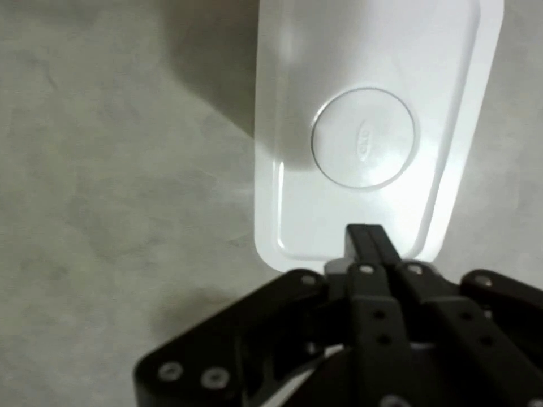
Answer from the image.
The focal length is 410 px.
Depth of point (x=482, y=202) from the viewer (inches)? Roughly is fine. Tell me briefly. -> Roughly 16 in.
Depth of the button near (x=363, y=138) from the viewer (inches)? Roughly is fine. Tell me briefly. -> Roughly 8 in.
Depth of point (x=126, y=353) from the viewer (inches)? Roughly is fine. Tell me briefly. -> Roughly 20 in.
Depth of point (x=151, y=55) from the viewer (inches)? Roughly is fine. Tell me briefly. -> Roughly 13 in.
Depth of point (x=415, y=291) from the viewer (inches)? Roughly is fine. Tell me briefly. -> Roughly 4 in.
Depth of point (x=203, y=257) from the viewer (inches)? Roughly is fine. Tell me briefly. -> Roughly 17 in.
